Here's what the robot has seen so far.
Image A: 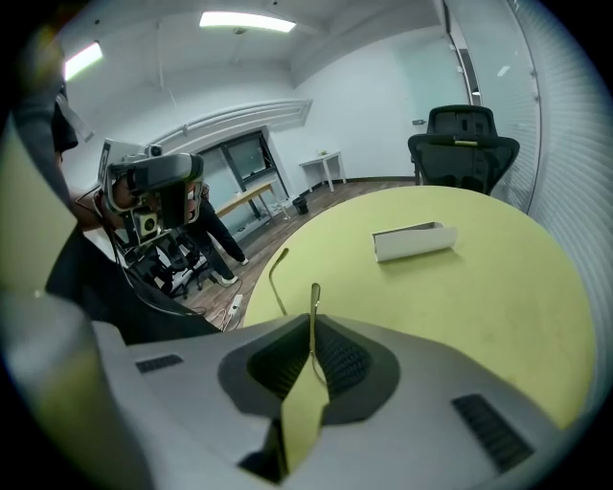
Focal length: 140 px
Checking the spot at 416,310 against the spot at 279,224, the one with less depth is the spot at 416,310.
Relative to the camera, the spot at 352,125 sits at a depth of 2214 mm.
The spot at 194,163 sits 104 mm from the camera.
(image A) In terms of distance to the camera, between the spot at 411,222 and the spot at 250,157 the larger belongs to the spot at 250,157.
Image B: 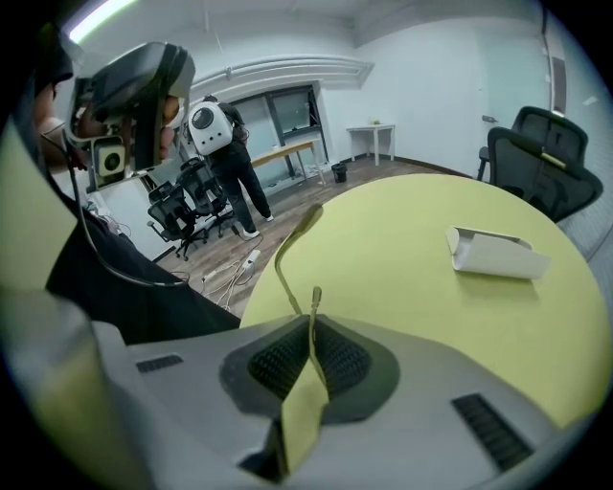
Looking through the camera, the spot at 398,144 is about 2241 mm away.
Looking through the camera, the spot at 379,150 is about 2649 mm away.
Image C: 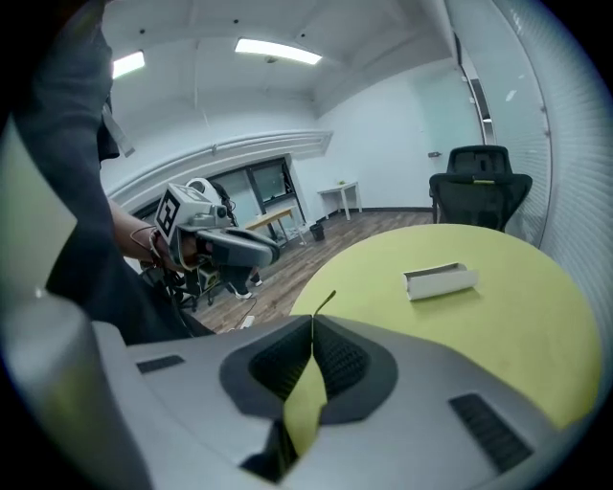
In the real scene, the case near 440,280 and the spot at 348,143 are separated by 3356 mm, point to point.
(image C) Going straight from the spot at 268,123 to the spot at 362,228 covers 2729 mm.
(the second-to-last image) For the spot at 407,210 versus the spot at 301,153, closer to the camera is the spot at 407,210.
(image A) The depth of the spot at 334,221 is 461 mm.
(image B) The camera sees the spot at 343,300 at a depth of 170 mm.
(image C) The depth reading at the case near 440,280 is 232 mm.
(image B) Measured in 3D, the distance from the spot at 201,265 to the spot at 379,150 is 3813 mm.
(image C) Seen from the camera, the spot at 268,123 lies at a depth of 2250 mm.
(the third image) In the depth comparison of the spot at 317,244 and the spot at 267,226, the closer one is the spot at 317,244.
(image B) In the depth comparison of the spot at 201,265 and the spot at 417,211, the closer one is the spot at 417,211.
